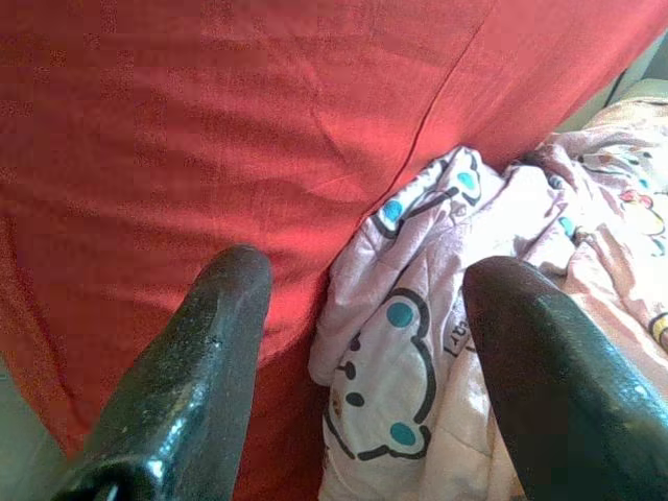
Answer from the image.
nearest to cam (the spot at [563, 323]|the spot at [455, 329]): spot at [563, 323]
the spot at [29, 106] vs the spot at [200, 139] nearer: spot at [29, 106]
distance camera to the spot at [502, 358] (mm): 84
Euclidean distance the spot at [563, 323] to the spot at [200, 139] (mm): 153
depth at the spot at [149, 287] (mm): 227
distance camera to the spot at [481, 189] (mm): 502
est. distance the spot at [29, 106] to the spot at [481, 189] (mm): 455
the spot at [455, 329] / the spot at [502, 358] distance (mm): 367
